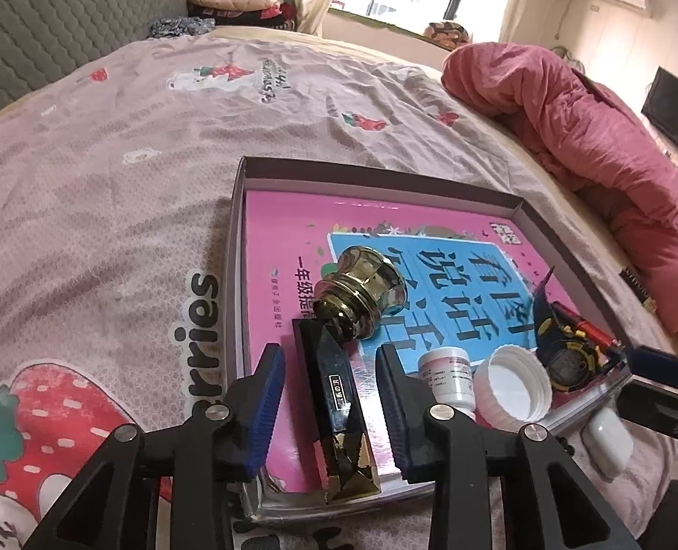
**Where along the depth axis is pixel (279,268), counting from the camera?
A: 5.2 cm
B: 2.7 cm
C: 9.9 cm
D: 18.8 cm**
D

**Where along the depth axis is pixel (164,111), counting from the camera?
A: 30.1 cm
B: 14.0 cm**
A

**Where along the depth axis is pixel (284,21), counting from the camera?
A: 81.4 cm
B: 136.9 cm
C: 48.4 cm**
B

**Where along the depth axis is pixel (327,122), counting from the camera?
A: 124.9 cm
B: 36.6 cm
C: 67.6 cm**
B

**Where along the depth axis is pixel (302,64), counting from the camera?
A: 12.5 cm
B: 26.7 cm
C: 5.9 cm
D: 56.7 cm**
D

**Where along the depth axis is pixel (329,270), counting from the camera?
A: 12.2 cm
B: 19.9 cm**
B

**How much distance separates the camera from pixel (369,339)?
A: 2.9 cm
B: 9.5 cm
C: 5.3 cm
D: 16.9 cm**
D

